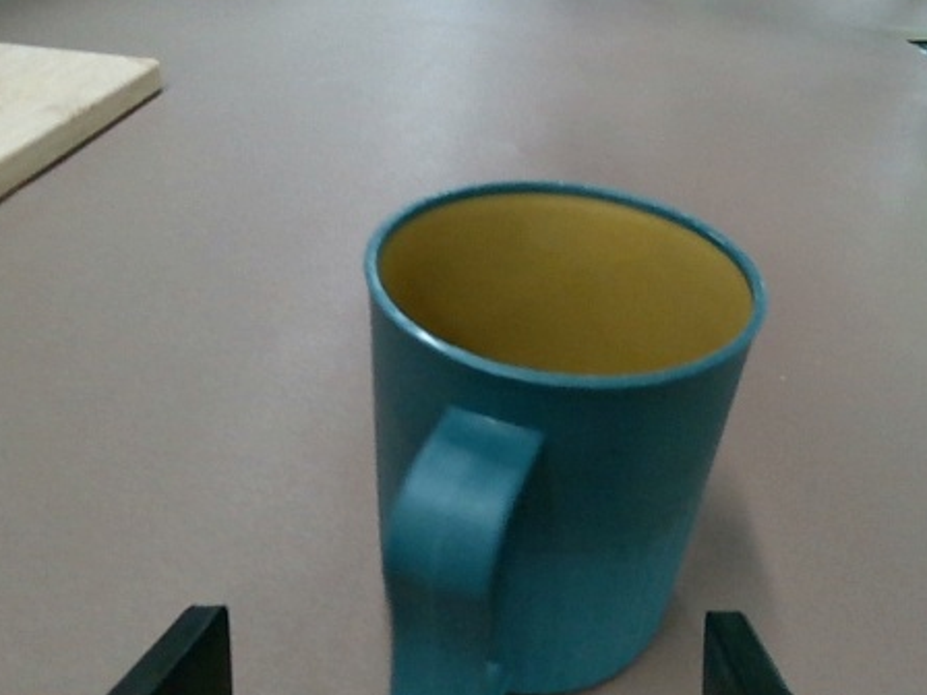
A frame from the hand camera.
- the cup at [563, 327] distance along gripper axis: 5.1 cm.
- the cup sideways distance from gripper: Right: 2.1 cm.
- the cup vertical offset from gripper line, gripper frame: Up: 5.6 cm.
